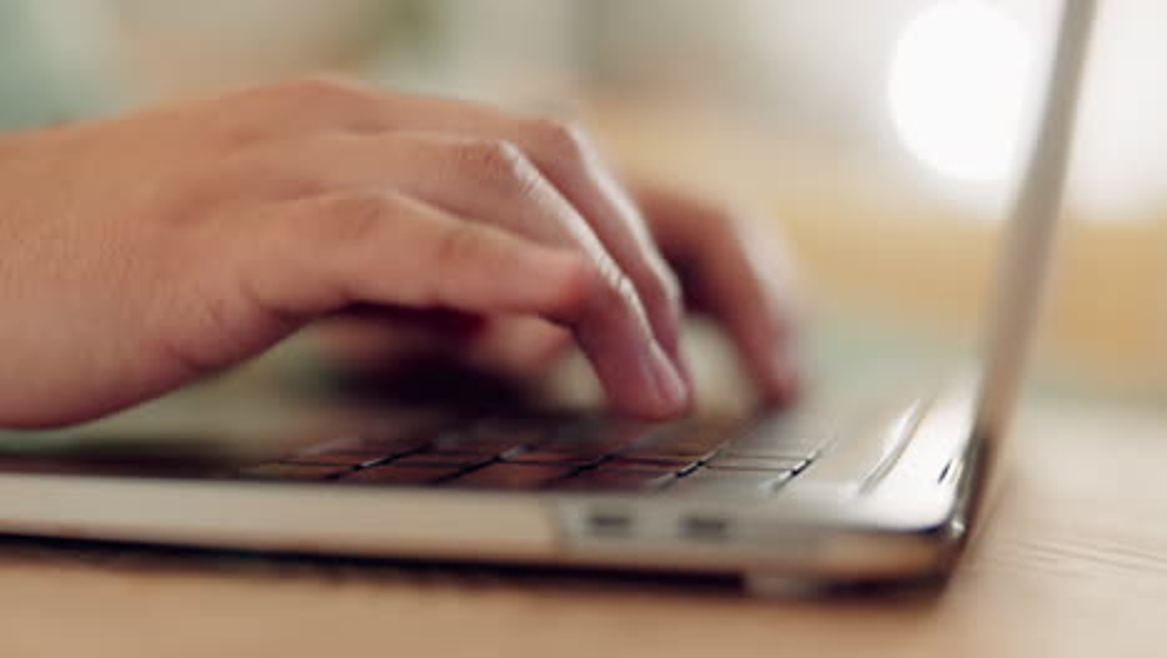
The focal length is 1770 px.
Before I go further, how long is the keyboard key at pixel (x=582, y=442)? Use mm. Leave out the unit.

28

